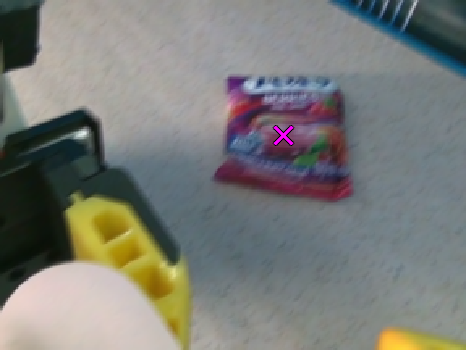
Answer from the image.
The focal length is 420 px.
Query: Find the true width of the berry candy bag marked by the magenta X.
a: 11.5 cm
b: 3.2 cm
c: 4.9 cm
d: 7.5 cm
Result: a
